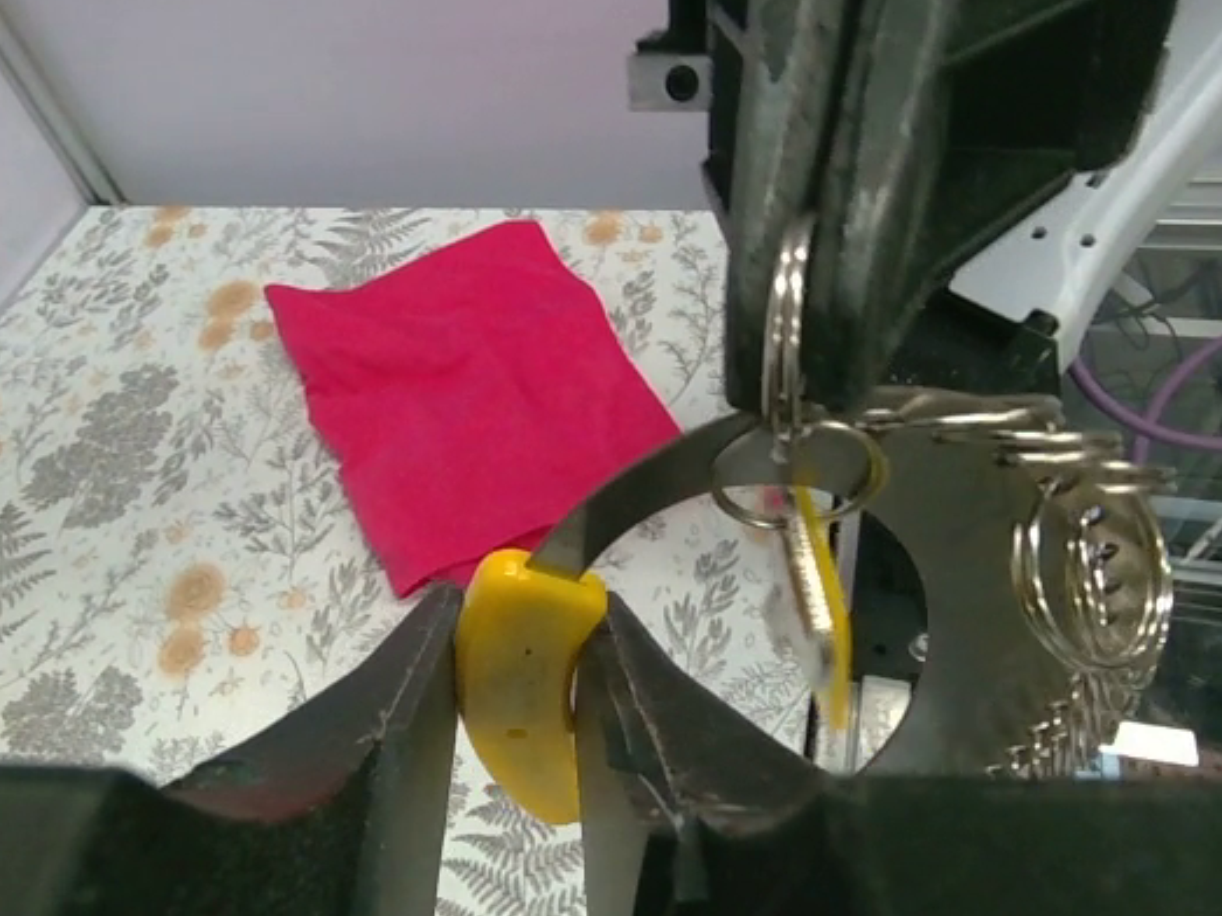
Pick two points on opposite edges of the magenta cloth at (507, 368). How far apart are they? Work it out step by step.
Actual span ≈ 20.1 cm
Opposite edges: (333, 449), (609, 322)
Apparent span = √((609 − 333)² + (449 − 322)²) = 304 px
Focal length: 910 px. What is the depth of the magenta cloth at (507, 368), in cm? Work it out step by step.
Depth = focal length × actual span / apparent span = 910 × 20.1 / 304 = 60.2 cm
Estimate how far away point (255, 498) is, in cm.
59.6
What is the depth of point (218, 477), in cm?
61.5
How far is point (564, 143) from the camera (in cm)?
72.8
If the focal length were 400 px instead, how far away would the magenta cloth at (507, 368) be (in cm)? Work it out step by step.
Depth = focal length × actual span / apparent span = 400 × 20.1 / 304 = 26.4 cm
